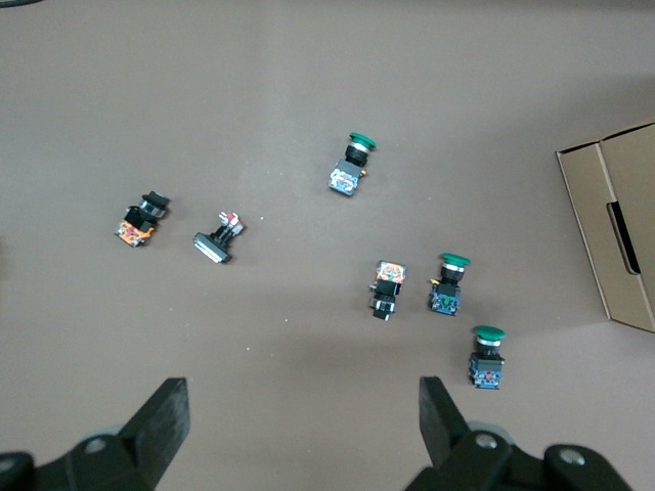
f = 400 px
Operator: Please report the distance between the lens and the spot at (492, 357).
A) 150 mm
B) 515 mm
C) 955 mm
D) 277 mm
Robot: B) 515 mm
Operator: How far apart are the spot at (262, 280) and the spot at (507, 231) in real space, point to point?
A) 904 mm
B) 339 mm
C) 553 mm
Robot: B) 339 mm
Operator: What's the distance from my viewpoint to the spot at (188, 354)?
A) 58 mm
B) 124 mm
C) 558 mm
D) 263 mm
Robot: C) 558 mm
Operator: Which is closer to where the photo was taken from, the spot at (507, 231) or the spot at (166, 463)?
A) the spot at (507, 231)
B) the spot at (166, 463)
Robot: B) the spot at (166, 463)
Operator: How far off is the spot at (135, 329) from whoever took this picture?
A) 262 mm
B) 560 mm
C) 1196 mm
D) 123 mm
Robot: B) 560 mm
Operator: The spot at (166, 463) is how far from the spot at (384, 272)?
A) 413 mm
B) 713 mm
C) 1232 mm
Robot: A) 413 mm
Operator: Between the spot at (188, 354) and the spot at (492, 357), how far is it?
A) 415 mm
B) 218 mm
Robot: A) 415 mm
